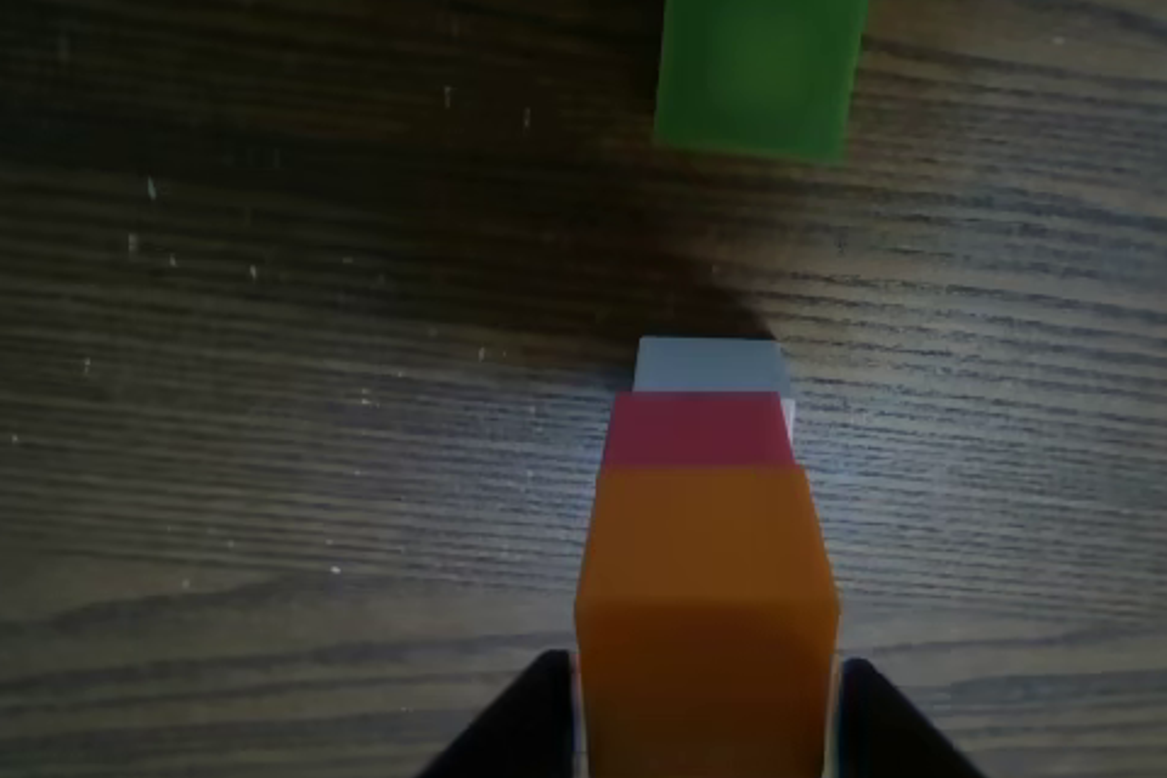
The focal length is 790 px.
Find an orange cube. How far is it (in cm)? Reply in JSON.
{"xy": [706, 611], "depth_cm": 8.2}
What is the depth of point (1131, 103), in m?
0.130
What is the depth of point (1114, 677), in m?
0.184
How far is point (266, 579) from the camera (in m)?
0.168
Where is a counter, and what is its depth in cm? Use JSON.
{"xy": [224, 460], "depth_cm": 15.5}
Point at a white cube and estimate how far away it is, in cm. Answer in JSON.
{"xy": [713, 361], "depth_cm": 13.8}
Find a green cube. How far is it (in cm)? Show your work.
Position in the image: (762, 61)
Edges: (663, 52), (854, 69)
Apparent size = sqrt((854 - 663)^2 + (69 - 52)^2) = 192 px
True size: about 2.5 cm
Depth = focal length * true size / apparent size = 790 * 2.5 / 192 = 10.3 cm
